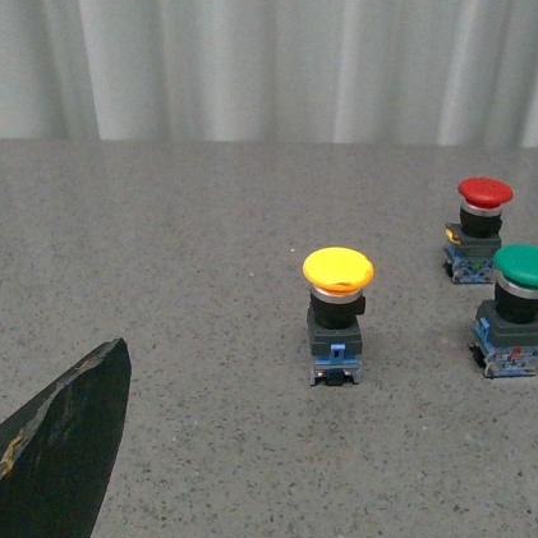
Input: Would a ruler show the yellow cap at pixel (334, 269) as wider than 9.1 cm?
Output: no
Input: Let me know the depth of the yellow cap at pixel (334, 269). Report lengths in cm. A rough figure will do.
Output: 27 cm
